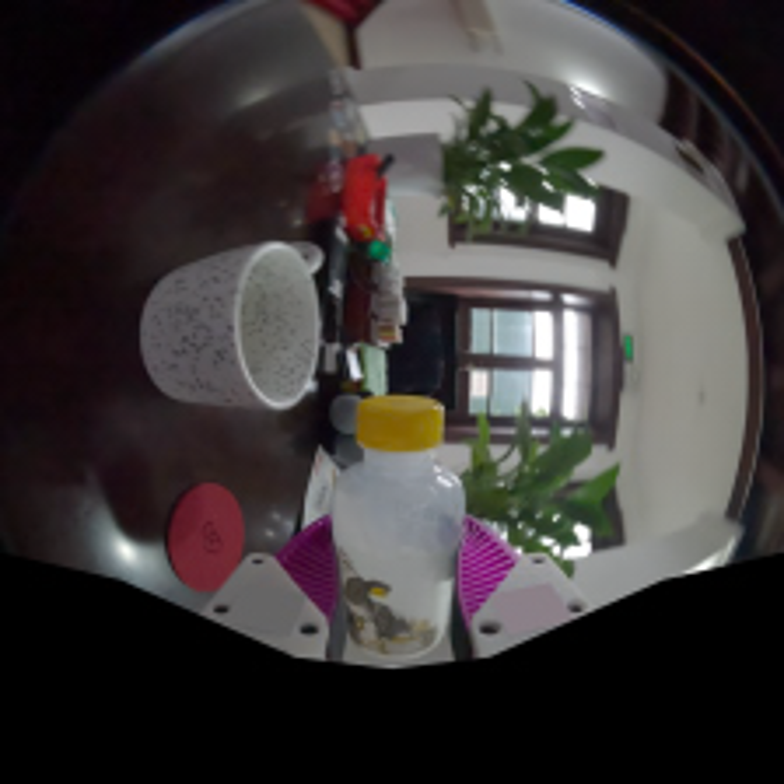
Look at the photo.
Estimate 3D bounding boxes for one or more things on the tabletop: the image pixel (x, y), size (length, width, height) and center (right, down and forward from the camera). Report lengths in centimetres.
white speckled mug: [236, 327]; [8.9, 8.7, 7.9]; [-9.6, -3.7, 16.1] cm

